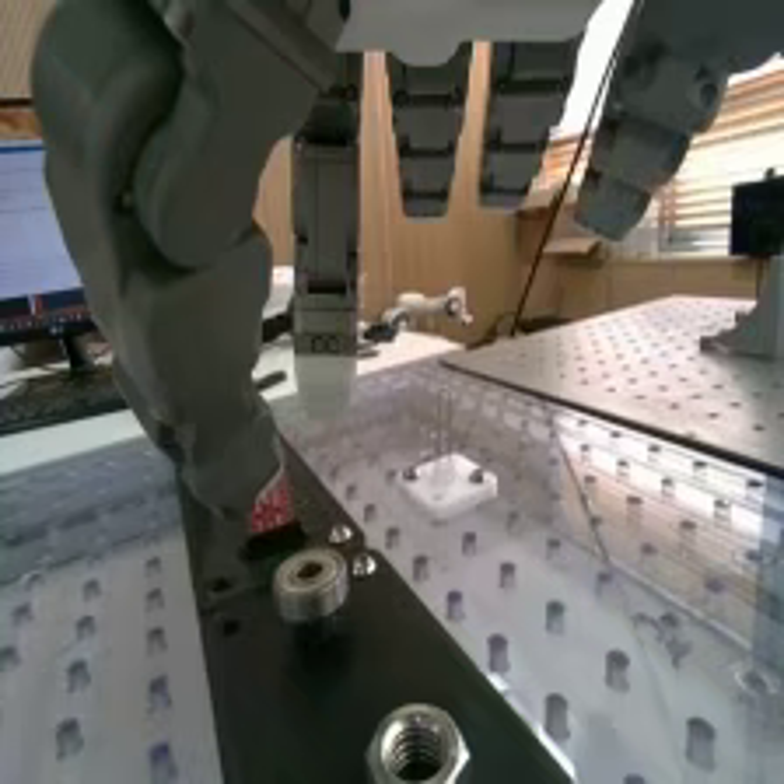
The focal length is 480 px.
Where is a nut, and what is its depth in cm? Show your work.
Location: (386, 754)
Edges: (372, 743), (463, 743)
Size in pixels = 463 - 372 = 91 px
Real size ~ 1.8 cm
Depth = focal length * real size / size in pixels = 480 * 1.8 / 91 = 9.5 cm
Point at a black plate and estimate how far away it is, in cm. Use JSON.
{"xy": [281, 701], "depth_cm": 13.1}
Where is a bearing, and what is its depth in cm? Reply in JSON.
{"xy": [313, 603], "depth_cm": 14.3}
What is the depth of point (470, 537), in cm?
20.6
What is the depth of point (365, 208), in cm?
265.8
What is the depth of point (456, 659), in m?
0.137
